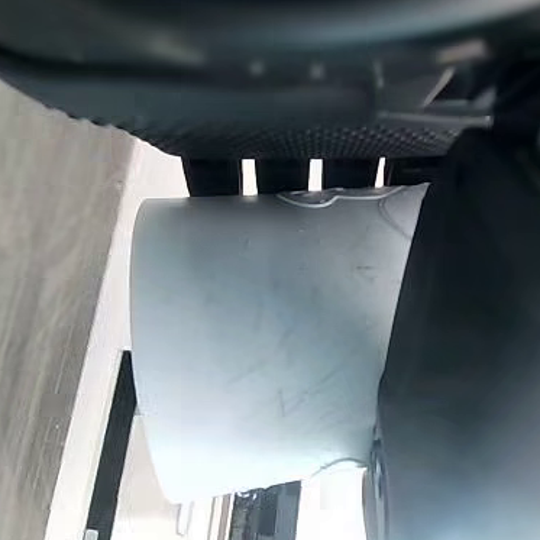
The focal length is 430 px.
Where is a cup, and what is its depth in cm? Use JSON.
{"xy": [261, 342], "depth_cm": 8.3}
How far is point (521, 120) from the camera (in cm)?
4.6
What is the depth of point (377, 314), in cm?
8.3
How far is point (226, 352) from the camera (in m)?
0.083
